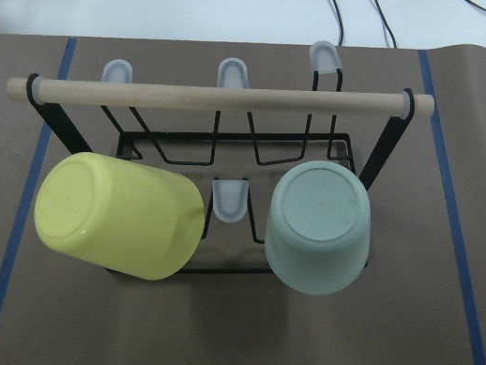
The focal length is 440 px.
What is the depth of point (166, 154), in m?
0.43
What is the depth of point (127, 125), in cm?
44.4
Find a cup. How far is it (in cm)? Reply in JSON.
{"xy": [115, 214], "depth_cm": 24.2}
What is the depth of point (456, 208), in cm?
42.1
